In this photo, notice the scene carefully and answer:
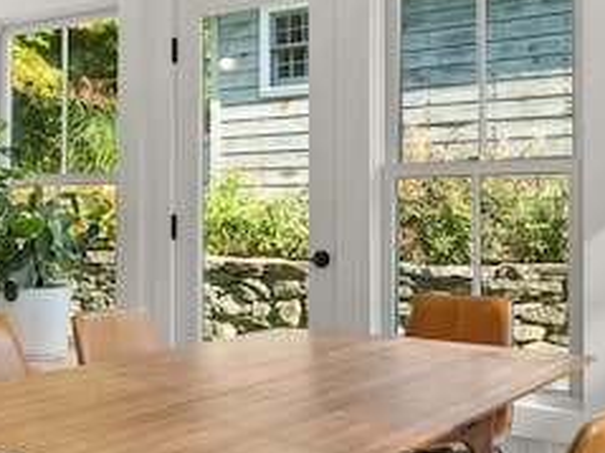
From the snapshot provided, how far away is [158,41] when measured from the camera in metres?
4.36

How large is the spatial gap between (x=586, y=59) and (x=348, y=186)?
3.34ft

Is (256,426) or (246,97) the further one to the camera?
(246,97)

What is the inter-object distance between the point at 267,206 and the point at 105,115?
106cm

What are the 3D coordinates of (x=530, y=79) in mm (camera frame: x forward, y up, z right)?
(3635, 550, 840)

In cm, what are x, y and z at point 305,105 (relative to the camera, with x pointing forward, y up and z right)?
(403, 52, 0)

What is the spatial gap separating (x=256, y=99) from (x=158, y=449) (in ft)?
9.10

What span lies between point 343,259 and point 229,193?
0.66m

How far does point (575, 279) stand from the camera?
354cm

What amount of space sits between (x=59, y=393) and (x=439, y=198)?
218 centimetres

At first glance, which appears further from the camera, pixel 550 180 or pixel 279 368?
pixel 550 180

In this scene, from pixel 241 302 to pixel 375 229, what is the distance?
75 centimetres

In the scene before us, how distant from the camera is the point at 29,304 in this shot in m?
4.03

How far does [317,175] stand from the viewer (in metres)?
3.97

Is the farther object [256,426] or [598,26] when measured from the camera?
[598,26]

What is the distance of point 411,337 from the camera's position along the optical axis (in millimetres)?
3141

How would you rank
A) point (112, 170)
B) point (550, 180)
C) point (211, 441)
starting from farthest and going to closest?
point (112, 170) > point (550, 180) > point (211, 441)

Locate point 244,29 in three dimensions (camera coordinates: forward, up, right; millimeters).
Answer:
(4175, 882, -267)

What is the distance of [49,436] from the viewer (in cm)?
157

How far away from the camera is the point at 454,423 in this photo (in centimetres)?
179

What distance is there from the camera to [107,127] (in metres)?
4.60

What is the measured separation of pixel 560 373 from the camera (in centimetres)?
238

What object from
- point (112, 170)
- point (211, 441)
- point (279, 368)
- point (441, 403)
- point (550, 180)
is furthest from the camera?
point (112, 170)
